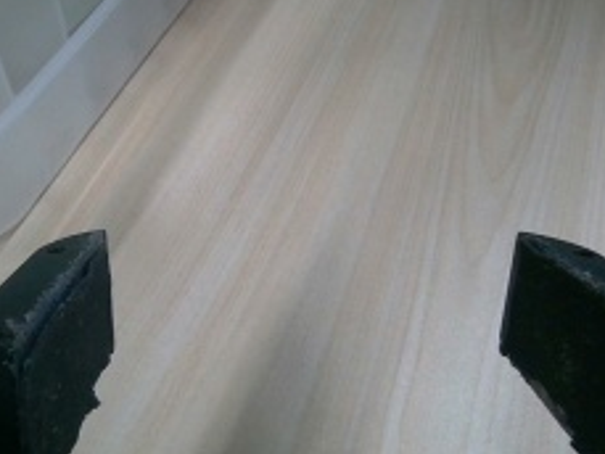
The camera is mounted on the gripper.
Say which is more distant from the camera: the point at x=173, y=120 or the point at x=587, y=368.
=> The point at x=173, y=120 is deeper.
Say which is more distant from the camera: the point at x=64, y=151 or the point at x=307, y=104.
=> The point at x=307, y=104 is deeper.
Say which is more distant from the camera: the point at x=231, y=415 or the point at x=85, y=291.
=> The point at x=231, y=415 is deeper.
